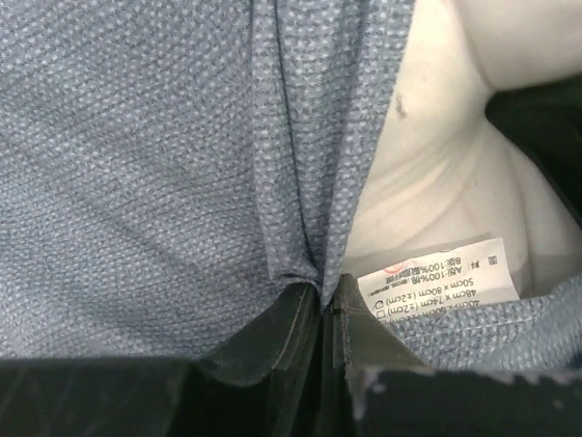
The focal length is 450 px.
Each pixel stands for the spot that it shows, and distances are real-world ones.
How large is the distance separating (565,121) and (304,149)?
0.08 metres

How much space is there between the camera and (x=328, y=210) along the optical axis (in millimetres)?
122

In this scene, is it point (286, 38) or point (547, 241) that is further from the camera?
point (547, 241)

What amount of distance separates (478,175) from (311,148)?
6.6 centimetres

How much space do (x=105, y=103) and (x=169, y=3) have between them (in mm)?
33

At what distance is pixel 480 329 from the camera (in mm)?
150

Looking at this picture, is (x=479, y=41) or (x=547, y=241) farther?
(x=547, y=241)

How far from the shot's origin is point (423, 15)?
0.11m

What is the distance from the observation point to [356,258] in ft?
0.47

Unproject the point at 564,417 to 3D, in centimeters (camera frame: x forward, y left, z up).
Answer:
(2.9, -1.9, -1.4)

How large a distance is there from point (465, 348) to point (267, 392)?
0.12 meters

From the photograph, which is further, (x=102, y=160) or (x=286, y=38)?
(x=102, y=160)

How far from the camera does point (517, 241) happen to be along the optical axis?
0.511 feet

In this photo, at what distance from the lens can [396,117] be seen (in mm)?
121

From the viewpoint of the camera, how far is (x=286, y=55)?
0.10m

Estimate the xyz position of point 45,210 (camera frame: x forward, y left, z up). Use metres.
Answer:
(0.145, 0.074, 0.002)

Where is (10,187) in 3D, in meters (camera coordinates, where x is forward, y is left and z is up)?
(0.144, 0.083, 0.009)

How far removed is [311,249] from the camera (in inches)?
5.02

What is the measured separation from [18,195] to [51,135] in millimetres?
26

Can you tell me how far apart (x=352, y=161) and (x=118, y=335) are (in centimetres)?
10.3

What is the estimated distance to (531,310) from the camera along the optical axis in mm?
153
